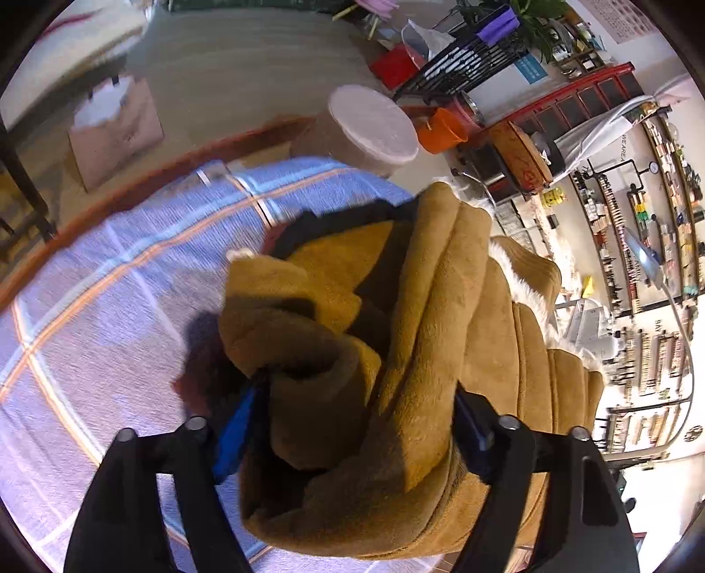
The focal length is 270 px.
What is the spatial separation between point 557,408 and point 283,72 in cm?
164.3

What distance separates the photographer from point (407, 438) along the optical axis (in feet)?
0.26

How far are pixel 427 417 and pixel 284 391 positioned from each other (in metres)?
0.06

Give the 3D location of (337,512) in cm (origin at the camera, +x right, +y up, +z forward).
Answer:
(-0.5, -7.0, 6.7)

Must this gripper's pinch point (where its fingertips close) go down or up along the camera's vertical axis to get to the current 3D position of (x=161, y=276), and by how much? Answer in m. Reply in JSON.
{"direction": "up", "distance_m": 0.054}

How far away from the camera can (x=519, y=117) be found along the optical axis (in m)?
1.40

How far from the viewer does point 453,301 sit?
0.10 meters

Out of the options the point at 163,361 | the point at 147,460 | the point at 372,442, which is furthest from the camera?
the point at 163,361

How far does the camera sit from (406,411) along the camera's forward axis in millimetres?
85

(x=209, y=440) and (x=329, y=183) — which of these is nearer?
(x=209, y=440)

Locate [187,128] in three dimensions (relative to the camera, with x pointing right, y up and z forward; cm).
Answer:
(-61.4, 62.6, 72.3)

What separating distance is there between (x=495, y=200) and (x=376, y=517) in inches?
92.83

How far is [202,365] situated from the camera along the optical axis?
8.39 inches

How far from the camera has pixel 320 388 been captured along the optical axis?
0.319 feet

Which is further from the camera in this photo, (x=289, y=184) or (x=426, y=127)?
(x=426, y=127)

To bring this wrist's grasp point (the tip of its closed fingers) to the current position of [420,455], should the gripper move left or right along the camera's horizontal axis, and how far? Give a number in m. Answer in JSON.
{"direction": "right", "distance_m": 0.023}

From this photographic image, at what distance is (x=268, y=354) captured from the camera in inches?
4.30

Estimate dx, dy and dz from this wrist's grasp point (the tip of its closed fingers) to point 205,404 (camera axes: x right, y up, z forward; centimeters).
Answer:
(-13.4, -6.4, 7.6)

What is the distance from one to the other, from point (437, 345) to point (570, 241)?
256.7 centimetres

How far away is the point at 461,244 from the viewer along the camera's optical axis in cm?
12.1

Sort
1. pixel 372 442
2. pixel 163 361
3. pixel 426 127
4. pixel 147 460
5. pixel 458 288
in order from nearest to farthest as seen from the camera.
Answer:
pixel 147 460 → pixel 372 442 → pixel 458 288 → pixel 163 361 → pixel 426 127

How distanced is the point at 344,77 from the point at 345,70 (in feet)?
0.41

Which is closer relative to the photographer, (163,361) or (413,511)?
(413,511)

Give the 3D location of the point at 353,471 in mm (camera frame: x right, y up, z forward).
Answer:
(0, -59, 78)

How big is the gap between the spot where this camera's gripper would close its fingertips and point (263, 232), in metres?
0.19

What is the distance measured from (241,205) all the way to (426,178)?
5.141 ft

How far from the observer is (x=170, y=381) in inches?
7.60
